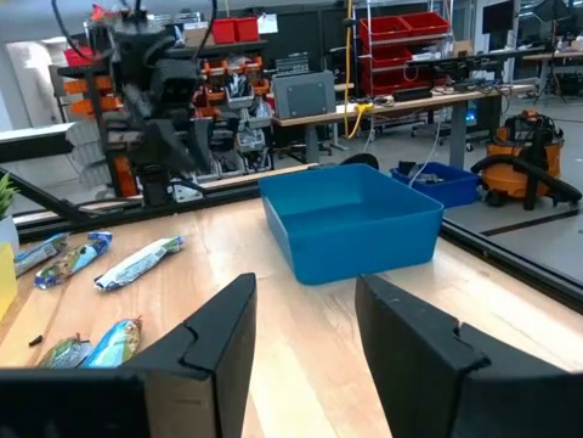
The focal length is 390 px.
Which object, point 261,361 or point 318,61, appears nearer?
point 261,361

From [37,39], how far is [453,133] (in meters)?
4.10

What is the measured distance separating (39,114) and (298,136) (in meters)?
3.06

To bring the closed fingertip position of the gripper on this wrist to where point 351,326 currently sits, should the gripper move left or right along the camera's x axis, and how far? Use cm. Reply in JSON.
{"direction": "right", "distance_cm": 5.3}

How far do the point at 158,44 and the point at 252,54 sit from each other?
5.763 feet

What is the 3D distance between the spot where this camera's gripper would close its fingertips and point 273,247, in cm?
45.5

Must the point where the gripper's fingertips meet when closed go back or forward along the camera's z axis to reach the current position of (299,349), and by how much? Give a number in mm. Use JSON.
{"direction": "forward", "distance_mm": 251}

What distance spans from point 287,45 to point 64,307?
351.1 cm

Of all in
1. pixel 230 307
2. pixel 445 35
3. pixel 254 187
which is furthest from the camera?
pixel 445 35

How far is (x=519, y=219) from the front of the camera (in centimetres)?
242.3

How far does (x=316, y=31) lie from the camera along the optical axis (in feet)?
11.70

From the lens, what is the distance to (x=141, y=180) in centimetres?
71.1

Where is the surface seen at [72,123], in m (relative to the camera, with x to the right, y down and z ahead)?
(-1.460, -0.635, 2.537)

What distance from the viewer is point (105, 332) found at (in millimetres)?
410

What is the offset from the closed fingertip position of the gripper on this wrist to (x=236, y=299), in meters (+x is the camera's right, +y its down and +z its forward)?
(-0.016, -0.002, -0.024)

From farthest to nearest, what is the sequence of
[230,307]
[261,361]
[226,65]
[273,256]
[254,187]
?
[226,65], [254,187], [273,256], [261,361], [230,307]

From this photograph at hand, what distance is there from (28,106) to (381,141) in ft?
12.08

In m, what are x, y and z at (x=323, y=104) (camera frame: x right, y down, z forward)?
(0.185, -0.670, 2.328)

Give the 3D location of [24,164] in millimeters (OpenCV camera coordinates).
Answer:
(-2394, -485, 3389)

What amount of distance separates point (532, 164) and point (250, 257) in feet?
7.95

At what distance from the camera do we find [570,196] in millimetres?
2510

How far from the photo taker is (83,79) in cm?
231.1

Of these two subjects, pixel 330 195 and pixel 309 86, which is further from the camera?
pixel 309 86

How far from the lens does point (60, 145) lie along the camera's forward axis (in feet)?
11.28

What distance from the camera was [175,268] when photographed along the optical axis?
53.5 cm

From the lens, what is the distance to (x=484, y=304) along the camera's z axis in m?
0.40

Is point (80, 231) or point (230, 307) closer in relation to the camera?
point (230, 307)
